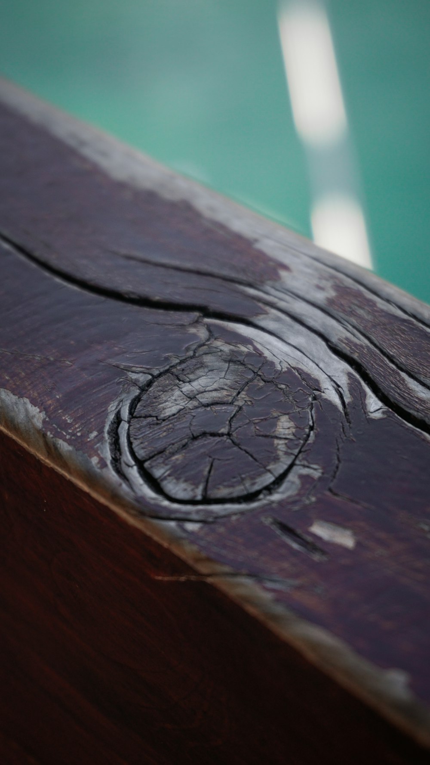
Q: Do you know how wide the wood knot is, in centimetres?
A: 4.0
